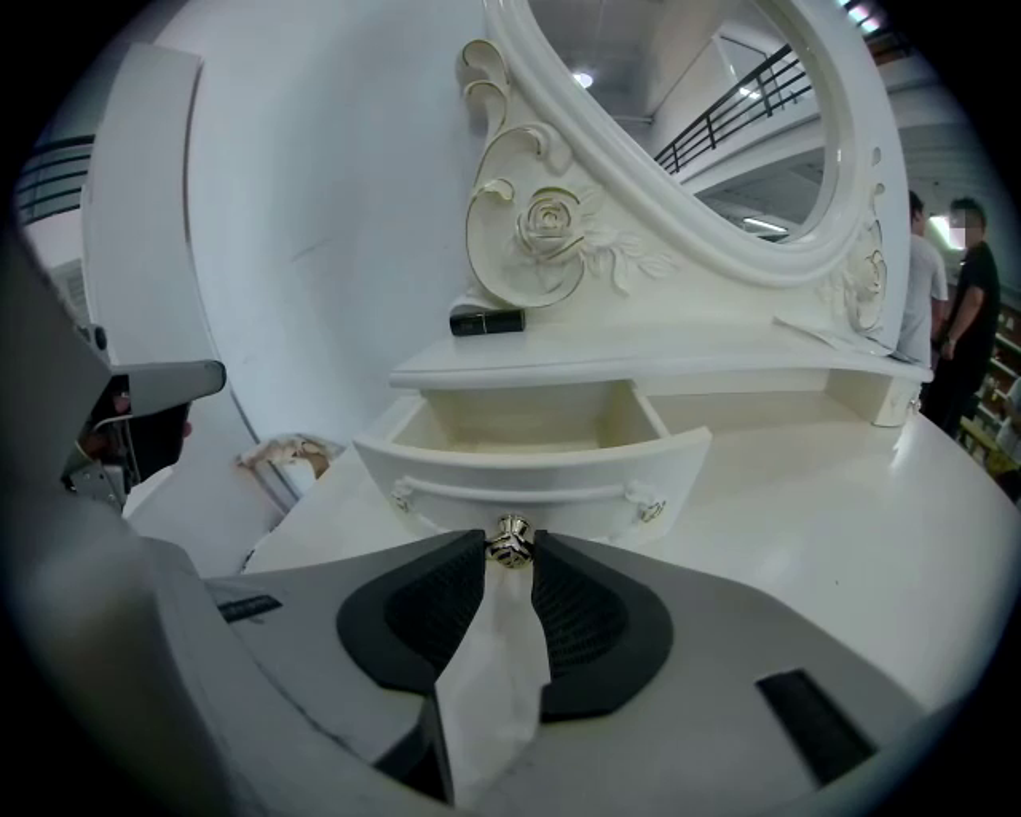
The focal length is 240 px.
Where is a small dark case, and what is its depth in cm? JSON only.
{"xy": [485, 321], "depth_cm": 21.8}
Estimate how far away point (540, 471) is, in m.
0.096
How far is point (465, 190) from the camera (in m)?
0.213
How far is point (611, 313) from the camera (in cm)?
22.4
